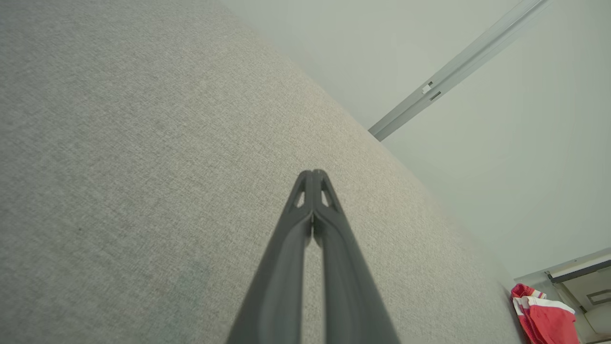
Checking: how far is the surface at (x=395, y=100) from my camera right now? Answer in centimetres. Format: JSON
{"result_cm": 72.9}
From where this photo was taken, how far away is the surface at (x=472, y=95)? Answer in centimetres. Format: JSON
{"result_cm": 68.0}
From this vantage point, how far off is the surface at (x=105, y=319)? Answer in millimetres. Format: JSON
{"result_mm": 110}
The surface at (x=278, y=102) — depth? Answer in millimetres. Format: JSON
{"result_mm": 293}
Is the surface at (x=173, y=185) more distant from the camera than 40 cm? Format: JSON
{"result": false}
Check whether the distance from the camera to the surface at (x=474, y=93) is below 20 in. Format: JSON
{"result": false}
